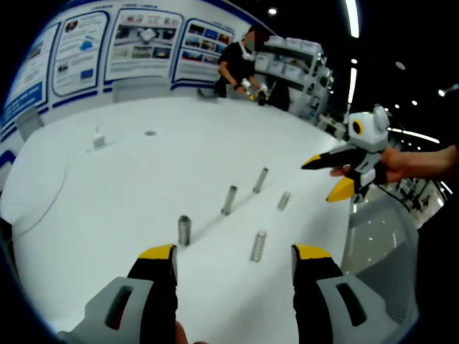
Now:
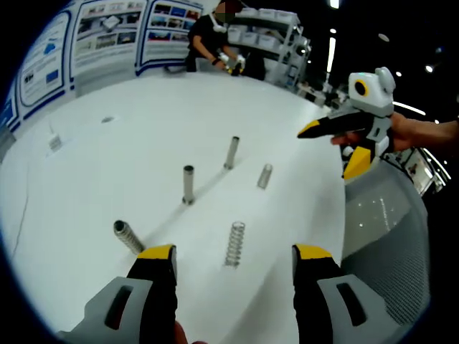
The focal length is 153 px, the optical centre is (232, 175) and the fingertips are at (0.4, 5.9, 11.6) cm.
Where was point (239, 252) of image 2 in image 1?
[260, 257]
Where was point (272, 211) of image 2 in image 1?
[287, 227]
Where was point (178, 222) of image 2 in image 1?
[216, 227]
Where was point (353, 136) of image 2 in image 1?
[348, 169]
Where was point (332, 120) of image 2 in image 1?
[332, 155]
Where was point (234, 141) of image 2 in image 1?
[264, 172]
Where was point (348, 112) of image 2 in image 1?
[346, 148]
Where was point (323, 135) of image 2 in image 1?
[323, 167]
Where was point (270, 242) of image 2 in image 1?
[283, 251]
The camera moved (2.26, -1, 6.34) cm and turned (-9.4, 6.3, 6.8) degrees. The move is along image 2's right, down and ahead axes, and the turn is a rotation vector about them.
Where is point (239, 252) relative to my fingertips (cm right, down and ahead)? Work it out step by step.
Same point in image 1: (260, 257)
Lens distortion: too large to triangulate
Depth by eye: about 15.4 cm
Right of the camera: about 0.9 cm
Down from the camera: about 8.5 cm
From the fingertips = (right, down, depth) - fingertips = (0.9, 8.5, 15.4) - (0.4, 5.9, 11.6) = (0.5, 2.6, 3.8) cm
Between the fingers? no
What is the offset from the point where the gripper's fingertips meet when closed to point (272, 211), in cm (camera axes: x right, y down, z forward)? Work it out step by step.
Same point in image 1: (287, 227)
Lens distortion: too large to triangulate
Depth by eye: about 21.0 cm
Right of the camera: about 5.8 cm
Down from the camera: about 5.1 cm
From the fingertips = (right, down, depth) - fingertips = (5.8, 5.1, 21.0) - (0.4, 5.9, 11.6) = (5.4, -0.8, 9.4) cm
Between the fingers? no
